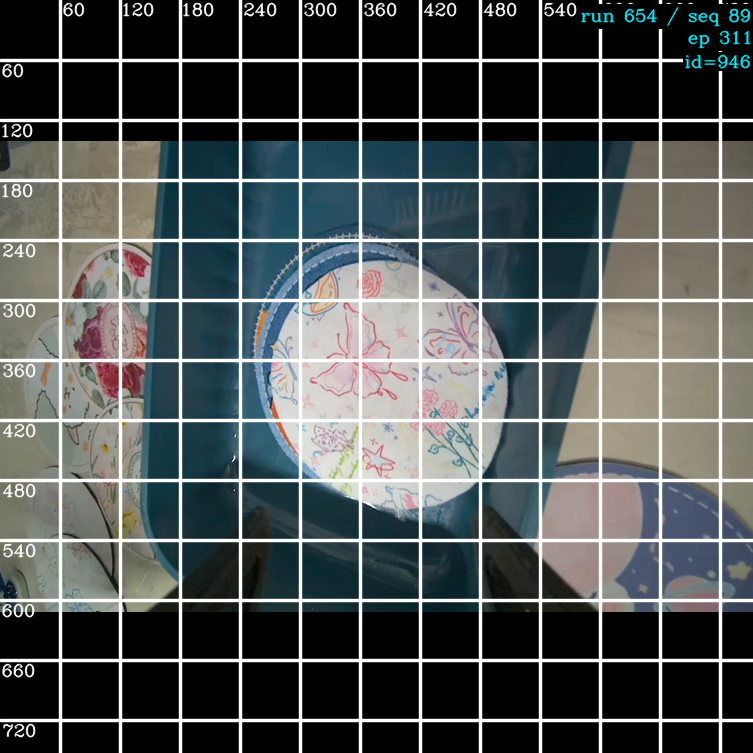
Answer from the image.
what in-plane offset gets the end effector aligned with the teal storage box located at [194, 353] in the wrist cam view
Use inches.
5.6 inches left / 0.3 inches up.
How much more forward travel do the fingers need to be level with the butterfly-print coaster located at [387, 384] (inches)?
About 4.5 inches.
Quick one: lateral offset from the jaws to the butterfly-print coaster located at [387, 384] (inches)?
0.4 inches right.
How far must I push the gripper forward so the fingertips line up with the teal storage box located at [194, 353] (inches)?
About 5.1 inches.
